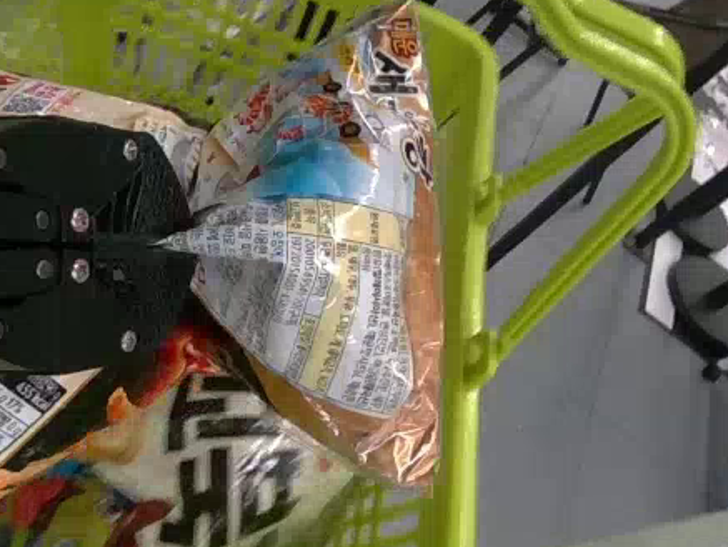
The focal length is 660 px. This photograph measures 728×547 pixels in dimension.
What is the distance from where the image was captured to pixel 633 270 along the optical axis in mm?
1924

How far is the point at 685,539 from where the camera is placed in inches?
10.23

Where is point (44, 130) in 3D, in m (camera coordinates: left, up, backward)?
(0.059, 0.027, -0.125)

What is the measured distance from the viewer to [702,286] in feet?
6.410

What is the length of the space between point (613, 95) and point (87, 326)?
7.725 ft

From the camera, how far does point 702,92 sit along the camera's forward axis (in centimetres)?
265.8

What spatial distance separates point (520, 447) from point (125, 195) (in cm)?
142.4

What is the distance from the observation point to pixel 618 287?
1.861 m

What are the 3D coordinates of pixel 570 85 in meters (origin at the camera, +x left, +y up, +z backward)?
(-0.699, 0.637, -2.150)

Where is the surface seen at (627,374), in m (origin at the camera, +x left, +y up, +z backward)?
(-0.696, -0.268, -1.701)

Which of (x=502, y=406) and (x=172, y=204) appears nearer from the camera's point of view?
(x=172, y=204)

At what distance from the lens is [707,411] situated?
5.739ft

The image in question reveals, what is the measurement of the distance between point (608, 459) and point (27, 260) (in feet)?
5.313

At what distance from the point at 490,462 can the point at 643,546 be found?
117.8 centimetres

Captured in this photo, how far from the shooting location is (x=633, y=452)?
1576 mm

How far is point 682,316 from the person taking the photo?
1.888 meters

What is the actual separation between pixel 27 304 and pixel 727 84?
3.285 meters

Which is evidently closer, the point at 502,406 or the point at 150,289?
the point at 150,289

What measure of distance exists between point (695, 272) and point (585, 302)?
1.579ft

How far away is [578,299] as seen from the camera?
1.765 metres
